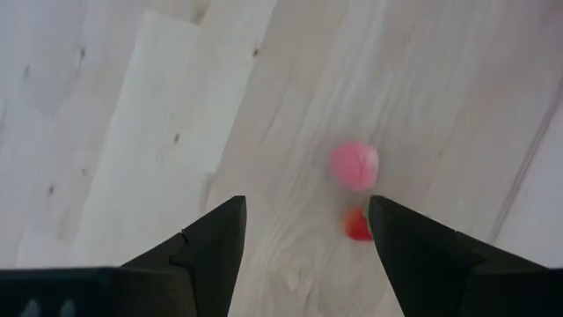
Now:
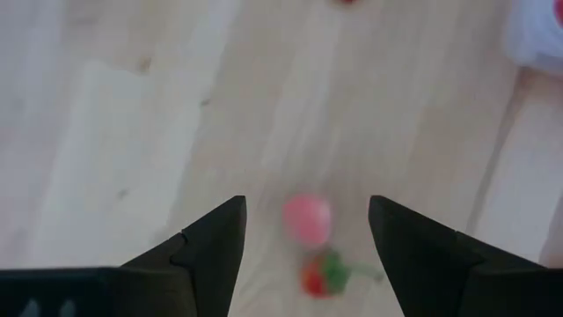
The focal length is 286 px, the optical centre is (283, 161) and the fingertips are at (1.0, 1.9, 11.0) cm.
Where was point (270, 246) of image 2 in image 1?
[315, 192]
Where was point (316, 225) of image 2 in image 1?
[362, 172]
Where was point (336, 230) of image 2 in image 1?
[381, 178]
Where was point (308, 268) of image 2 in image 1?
[351, 213]
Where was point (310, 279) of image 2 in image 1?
[353, 222]
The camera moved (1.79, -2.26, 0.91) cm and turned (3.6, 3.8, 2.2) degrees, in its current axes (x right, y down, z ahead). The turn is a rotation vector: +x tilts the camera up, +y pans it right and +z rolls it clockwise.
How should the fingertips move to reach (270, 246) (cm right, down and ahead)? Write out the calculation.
Match in image 1: (315, 192)
Lens distortion: small
With the camera's turn undone = (315, 192) rotated by (-3.6, -3.8, -2.2) degrees = (298, 209)
Disparity in y = 209 − 246 = -37 px
Pixels from centre = 209 − 161 = 48 px
Depth = (focal length × move down − pixels from centre × move ahead) / disparity = (286 × (-2.26) − 48 × 0.91) / (-37) = (-646.36 − 43.68) / (-37) = -690.04 / (-37) = 18.6 cm
Right of the camera = (x − centre x) × depth / focal length = (270 − 283) × 18.6 / 286 = -0.8 cm
Down from the camera = (y − centre y) × depth / focal length = (246 − 161) × 18.6 / 286 = 5.5 cm
Offset = (right, down, depth) − fingertips = (-0.8, 5.5, 18.6) − (1.0, 1.9, 11.0) = (-1.8, 3.6, 7.6) cm
Would the fingertips close on that exact spot? no
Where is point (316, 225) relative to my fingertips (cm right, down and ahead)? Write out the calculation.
Match in image 1: (362, 172)
Lens distortion: small
With the camera's turn undone = (362, 172) rotated by (-3.6, -3.8, -2.2) degrees = (343, 187)
Disparity in y = 187 − 225 = -38 px
Pixels from centre = 187 − 161 = 26 px
Depth = (focal length × move down − pixels from centre × move ahead) / disparity = (286 × (-2.26) − 26 × 0.91) / (-38) = (-646.36 − 23.66) / (-38) = -670.02 / (-38) = 17.6 cm
Right of the camera = (x − centre x) × depth / focal length = (316 − 283) × 17.6 / 286 = 2.0 cm
Down from the camera = (y − centre y) × depth / focal length = (225 − 161) × 17.6 / 286 = 3.9 cm
Offset = (right, down, depth) − fingertips = (2.0, 3.9, 17.6) − (1.0, 1.9, 11.0) = (1.0, 2.0, 6.6) cm
Would the fingertips close on that exact spot? no
